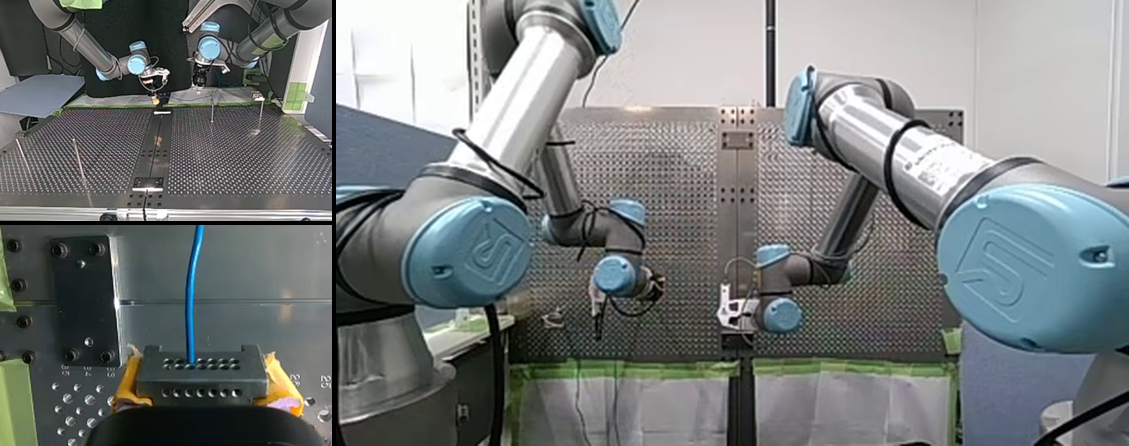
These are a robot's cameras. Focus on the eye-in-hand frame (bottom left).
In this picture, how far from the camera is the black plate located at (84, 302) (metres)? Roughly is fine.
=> About 0.27 metres.
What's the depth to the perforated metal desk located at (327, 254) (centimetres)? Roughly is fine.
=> About 23 centimetres.
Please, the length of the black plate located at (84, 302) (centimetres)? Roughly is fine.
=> About 10 centimetres.
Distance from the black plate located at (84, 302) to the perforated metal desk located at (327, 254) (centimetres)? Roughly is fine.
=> About 18 centimetres.
